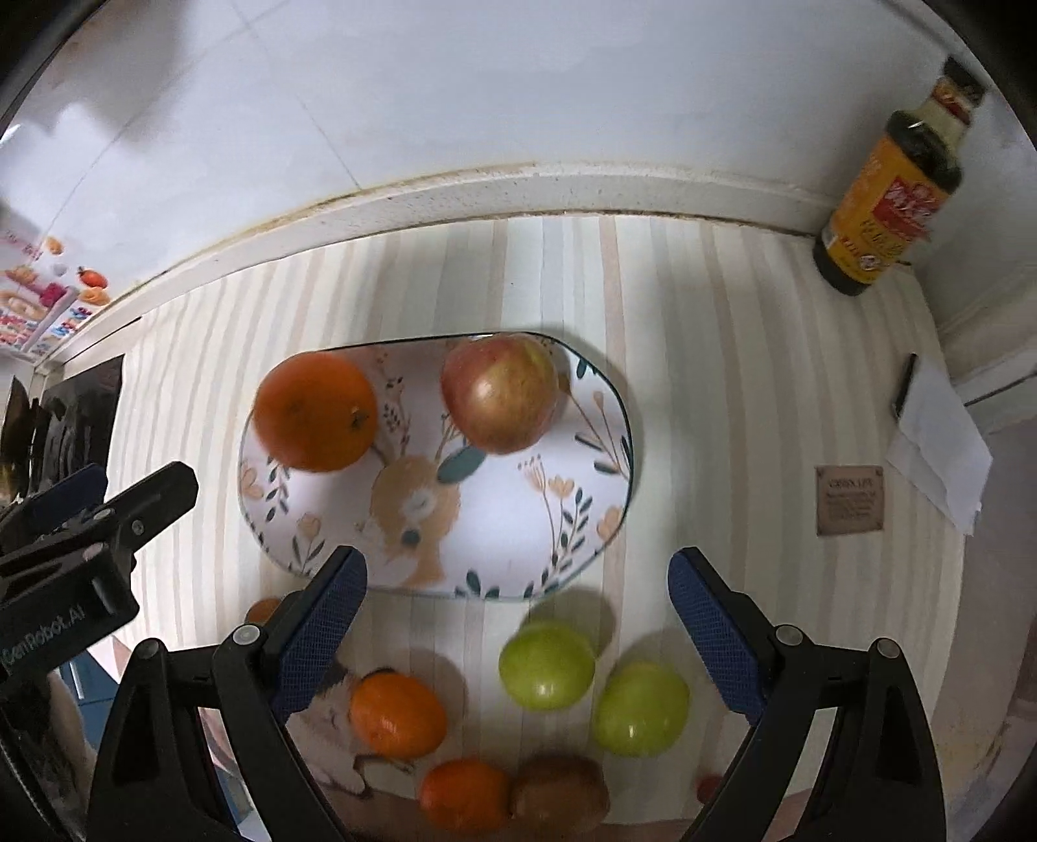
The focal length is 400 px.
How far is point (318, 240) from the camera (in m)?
0.306
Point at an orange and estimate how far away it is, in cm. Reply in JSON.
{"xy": [315, 410], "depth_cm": 19.9}
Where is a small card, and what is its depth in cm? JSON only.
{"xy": [851, 492], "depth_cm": 20.9}
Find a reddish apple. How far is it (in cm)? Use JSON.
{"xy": [498, 381], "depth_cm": 18.5}
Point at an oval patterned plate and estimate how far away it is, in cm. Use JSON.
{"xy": [448, 519], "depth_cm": 24.0}
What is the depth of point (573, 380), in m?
0.232
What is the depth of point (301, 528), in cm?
25.1
